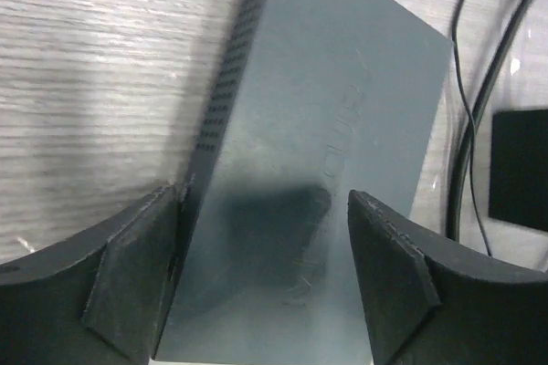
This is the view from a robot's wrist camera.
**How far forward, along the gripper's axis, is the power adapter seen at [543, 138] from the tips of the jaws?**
About 64 mm

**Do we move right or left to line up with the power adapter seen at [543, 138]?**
Right

